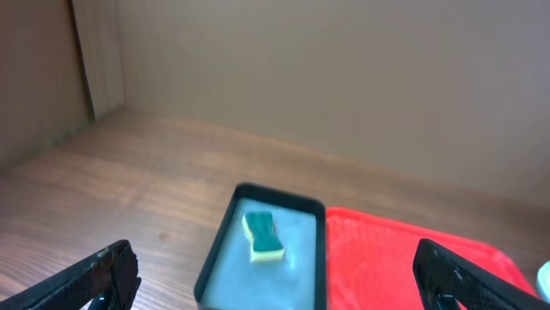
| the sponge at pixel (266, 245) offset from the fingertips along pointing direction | 28.2 cm |
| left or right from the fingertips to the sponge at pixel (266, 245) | Left |
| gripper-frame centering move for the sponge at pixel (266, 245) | Left: 1.5 cm, then down: 26.8 cm |
